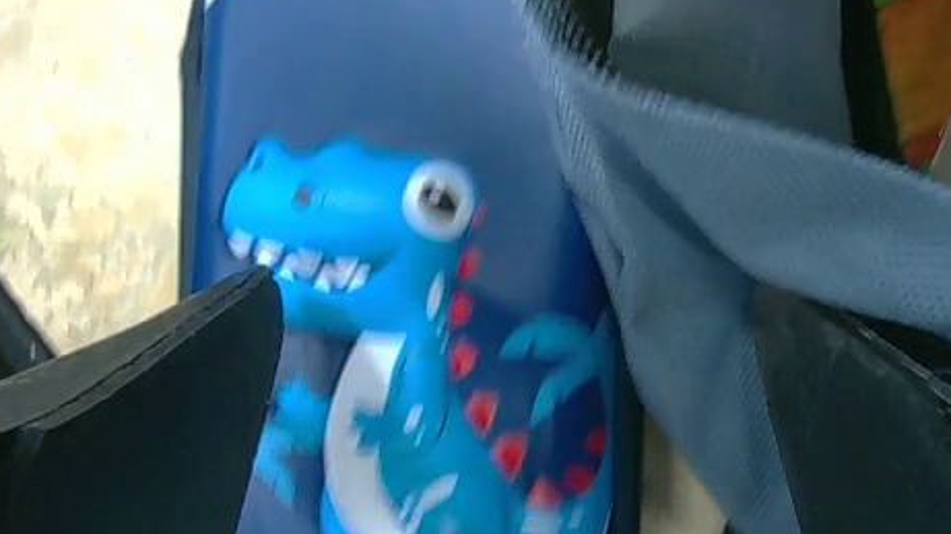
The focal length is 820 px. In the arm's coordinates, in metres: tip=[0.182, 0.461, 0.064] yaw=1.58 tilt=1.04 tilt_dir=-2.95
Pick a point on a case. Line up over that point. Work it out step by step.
Case: at (401, 295)
Going straight down, the gripper lands at: (531, 284)
Gap right in the picture ≈ -0.025 m
Gap up in the picture ≈ -0.002 m
Picture right, in the arm's axes = (cos(yaw), sin(yaw)) = (cos(1.58), sin(1.58)) = (-0.009, 1.000)
Picture up, in the arm's axes = (-sin(yaw), cos(yaw)) = (-1.000, -0.009)
Move = gap right · picture right + gap up · picture up = -0.025 · (-0.009, 1.000) + (-0.002) · (-1.000, -0.009) = (0.002, -0.025) m
Target = tip + move = (0.182, 0.461) + (0.002, -0.025) = (0.184, 0.436) m
Length of the move = √(0.002² + (-0.025)²) = 0.025 m
Lined up to begin with (within 0.02 m)? 0.025 ≥ 0.02, so no
